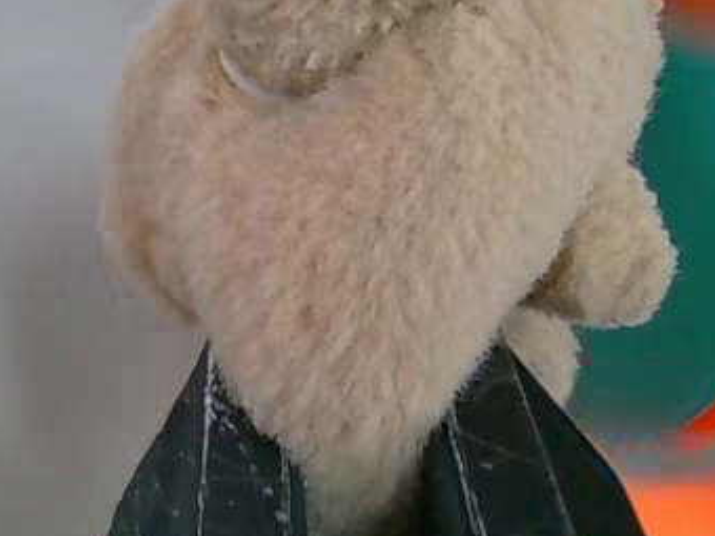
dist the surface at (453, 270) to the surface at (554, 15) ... 23 millimetres.
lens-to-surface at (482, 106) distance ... 69 millimetres.
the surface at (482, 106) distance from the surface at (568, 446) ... 28 millimetres.
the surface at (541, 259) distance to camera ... 75 millimetres.
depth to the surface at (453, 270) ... 68 millimetres.
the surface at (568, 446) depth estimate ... 68 millimetres.
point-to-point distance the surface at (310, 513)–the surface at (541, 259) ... 30 millimetres.
